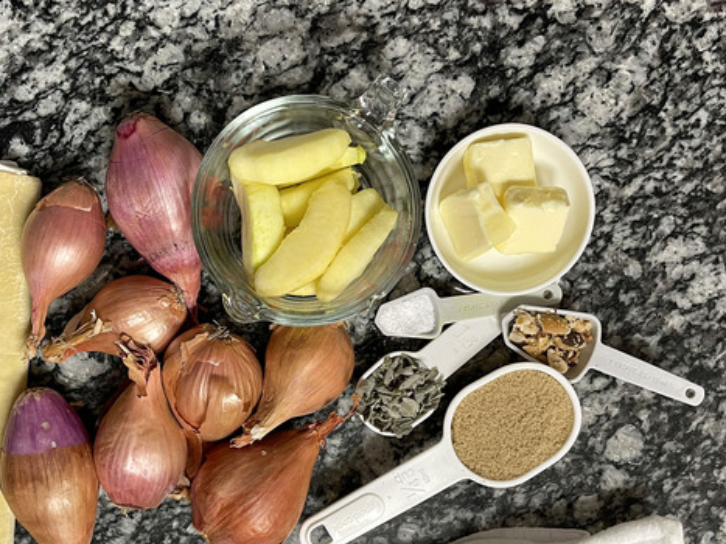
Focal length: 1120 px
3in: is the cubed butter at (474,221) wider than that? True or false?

False.

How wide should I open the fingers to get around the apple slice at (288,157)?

0.8in.

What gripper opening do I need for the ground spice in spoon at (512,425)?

1.9in.

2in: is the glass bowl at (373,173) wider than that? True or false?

True.

